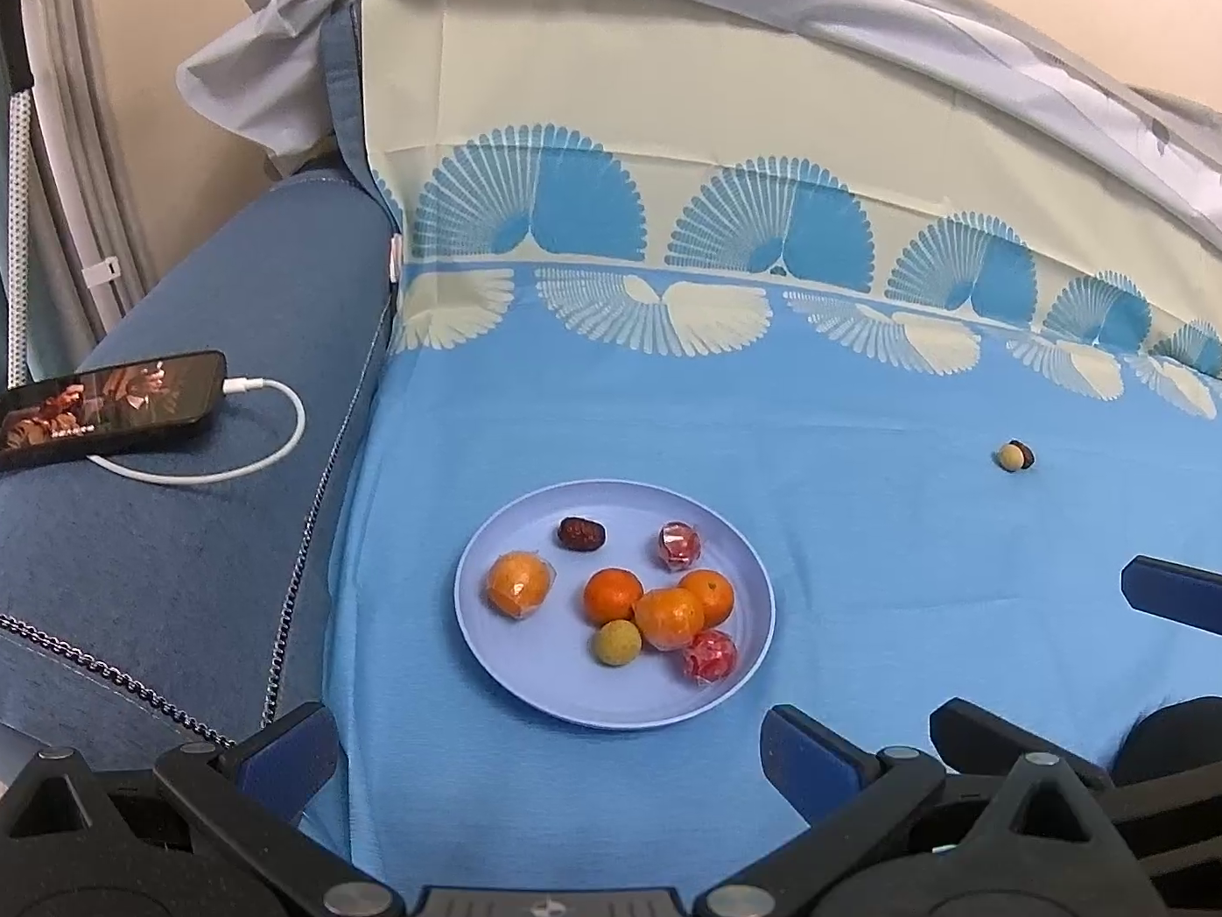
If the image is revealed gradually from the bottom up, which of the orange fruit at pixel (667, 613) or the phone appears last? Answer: the phone
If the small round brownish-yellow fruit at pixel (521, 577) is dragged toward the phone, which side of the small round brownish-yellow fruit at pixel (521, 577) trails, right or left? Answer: right
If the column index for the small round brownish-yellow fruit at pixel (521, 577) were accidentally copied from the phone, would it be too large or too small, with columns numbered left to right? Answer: too small
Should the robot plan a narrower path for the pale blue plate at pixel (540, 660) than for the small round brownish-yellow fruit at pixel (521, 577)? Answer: no
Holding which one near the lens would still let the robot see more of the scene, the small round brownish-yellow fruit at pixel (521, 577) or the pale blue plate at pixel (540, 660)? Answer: the small round brownish-yellow fruit
